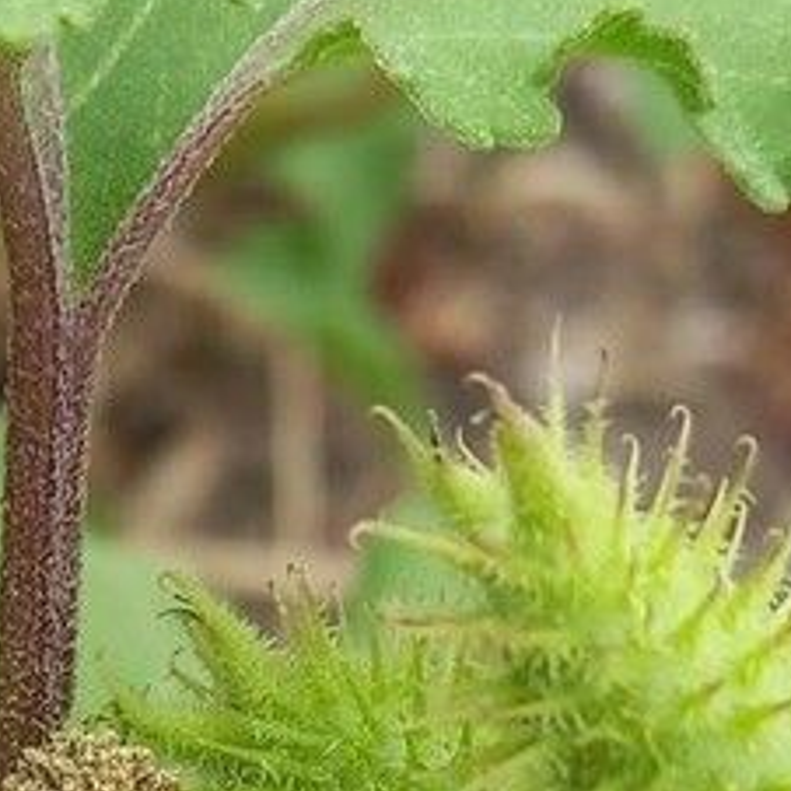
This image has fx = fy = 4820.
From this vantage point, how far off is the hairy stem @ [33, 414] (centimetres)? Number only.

15.4

